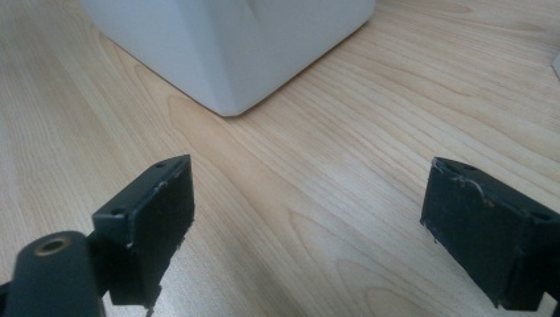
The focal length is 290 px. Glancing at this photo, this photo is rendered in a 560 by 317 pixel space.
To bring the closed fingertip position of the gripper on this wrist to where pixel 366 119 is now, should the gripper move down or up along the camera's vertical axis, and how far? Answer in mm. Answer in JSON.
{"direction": "up", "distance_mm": 29}

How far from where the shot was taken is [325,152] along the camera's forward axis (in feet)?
0.517

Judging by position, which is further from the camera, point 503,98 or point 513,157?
point 503,98

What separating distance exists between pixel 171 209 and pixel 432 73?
0.184 metres

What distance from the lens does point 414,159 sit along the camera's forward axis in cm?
14.9

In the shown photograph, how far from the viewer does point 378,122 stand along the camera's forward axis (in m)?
0.167

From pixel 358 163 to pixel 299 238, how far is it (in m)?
0.052

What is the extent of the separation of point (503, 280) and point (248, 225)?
9.7cm

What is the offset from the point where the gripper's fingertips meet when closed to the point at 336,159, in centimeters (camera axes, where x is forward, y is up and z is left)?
(4.2, 0.6, -2.1)

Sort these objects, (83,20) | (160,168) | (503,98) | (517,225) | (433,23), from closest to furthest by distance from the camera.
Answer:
(517,225) < (160,168) < (503,98) < (433,23) < (83,20)

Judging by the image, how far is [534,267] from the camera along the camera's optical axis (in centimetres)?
6.1

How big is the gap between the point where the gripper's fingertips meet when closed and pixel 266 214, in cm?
3.7

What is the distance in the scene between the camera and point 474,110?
164 mm

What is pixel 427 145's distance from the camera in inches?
6.01

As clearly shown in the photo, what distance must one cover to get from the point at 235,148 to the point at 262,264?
2.73 inches

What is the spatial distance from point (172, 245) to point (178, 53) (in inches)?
4.46

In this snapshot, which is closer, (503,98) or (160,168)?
(160,168)

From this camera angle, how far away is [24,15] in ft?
1.071

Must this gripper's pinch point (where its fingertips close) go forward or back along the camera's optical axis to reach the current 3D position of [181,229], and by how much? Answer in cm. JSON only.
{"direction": "back", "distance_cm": 2.7}

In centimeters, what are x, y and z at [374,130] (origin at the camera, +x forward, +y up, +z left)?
(16.4, 1.6, -5.4)

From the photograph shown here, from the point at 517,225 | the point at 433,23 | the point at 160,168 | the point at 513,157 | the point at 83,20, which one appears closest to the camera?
the point at 517,225

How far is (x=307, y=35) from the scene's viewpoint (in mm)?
178

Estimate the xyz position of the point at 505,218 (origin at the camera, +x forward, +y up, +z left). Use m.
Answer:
(0.064, -0.014, -0.051)

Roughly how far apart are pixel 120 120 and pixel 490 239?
0.207 metres

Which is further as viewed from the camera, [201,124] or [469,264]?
[201,124]

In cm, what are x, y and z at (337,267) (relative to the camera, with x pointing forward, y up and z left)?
(12.0, -4.6, -2.4)

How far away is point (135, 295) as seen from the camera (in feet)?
0.215
